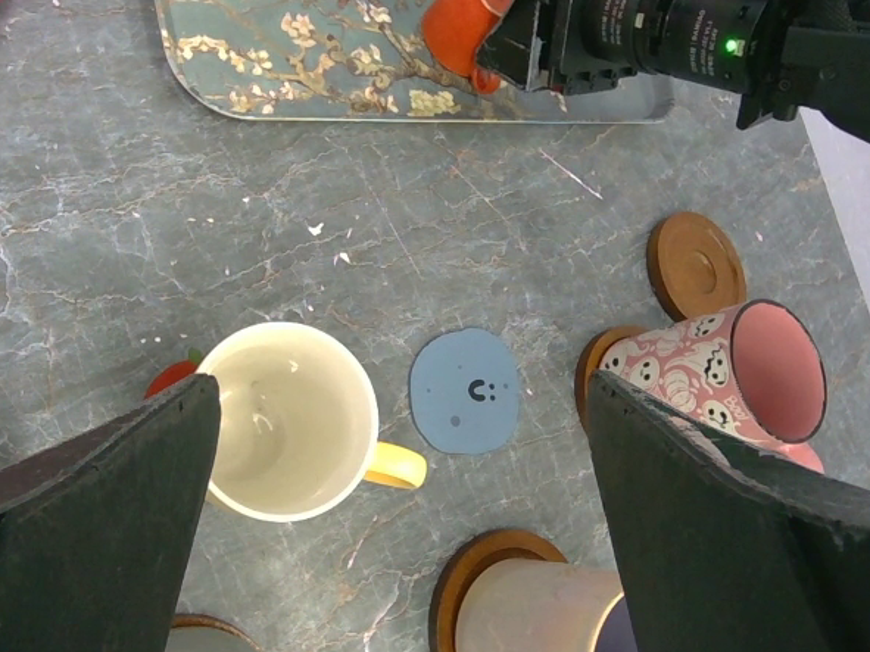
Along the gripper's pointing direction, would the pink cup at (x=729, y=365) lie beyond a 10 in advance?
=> No.
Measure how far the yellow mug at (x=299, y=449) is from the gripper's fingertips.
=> 8.0 in.
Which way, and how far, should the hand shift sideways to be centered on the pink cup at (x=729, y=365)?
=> Right 7.2 in.
